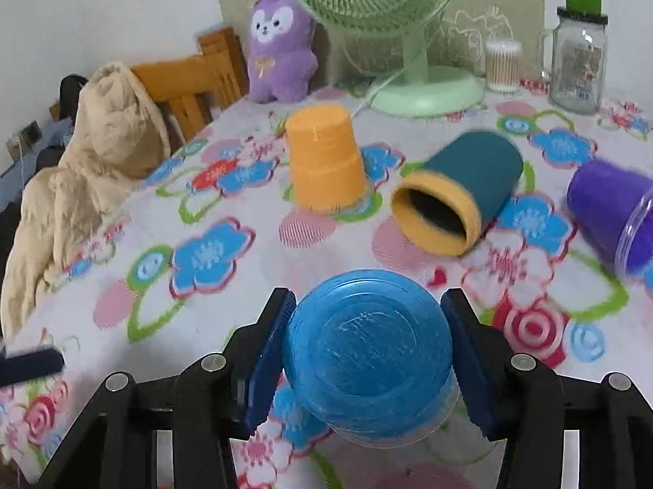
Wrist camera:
> What's the minimum gripper opening that fits around the orange cup near column 328, row 177?
2.3 inches
> Which sits in front relative to the camera, the beige jacket near column 120, row 137 or the orange cup near column 328, row 177?
the orange cup
> Estimate, in the real 3D scene, the distance from the purple plush toy near column 282, row 63 to the orange cup near column 328, row 177.
13.1 inches
